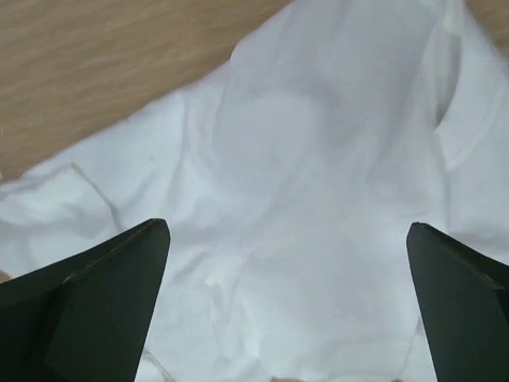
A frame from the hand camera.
The lateral move that lines the hand up with the white t-shirt near <363, 118> is 5.1 centimeters to the right.
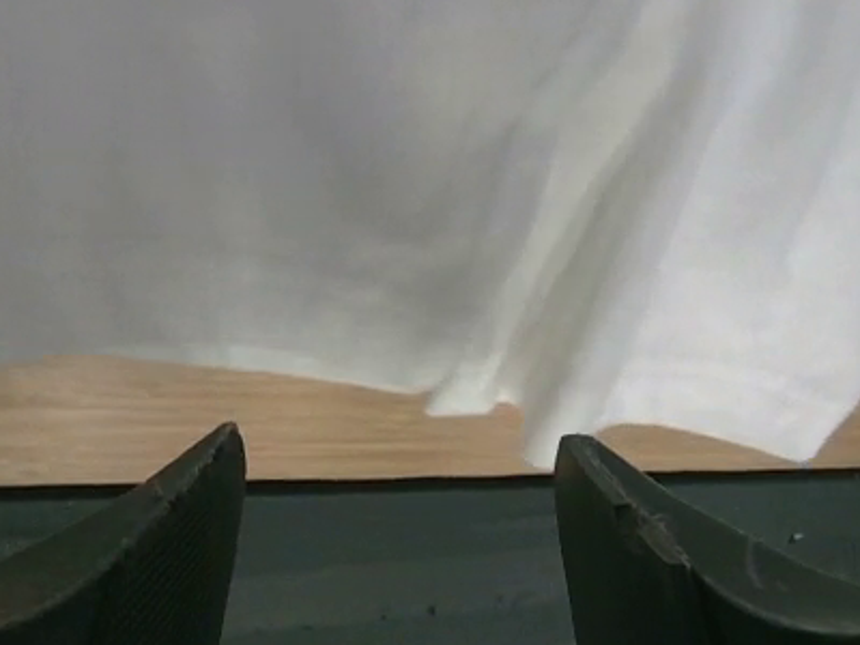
The lateral move that lines the hand up with the white t-shirt near <590, 123> is 3.2 centimeters to the right.
